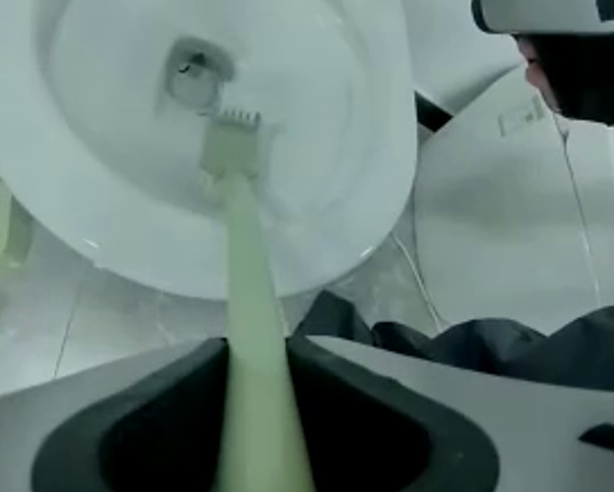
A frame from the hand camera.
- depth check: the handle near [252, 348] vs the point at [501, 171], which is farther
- The point at [501, 171].
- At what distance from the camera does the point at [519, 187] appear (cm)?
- 62.5cm.
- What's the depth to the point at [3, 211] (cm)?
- 30.5cm.
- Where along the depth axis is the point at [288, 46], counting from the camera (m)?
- 0.375m.
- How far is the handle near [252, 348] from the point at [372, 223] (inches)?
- 6.1in.
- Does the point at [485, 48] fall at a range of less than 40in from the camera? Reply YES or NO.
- YES.
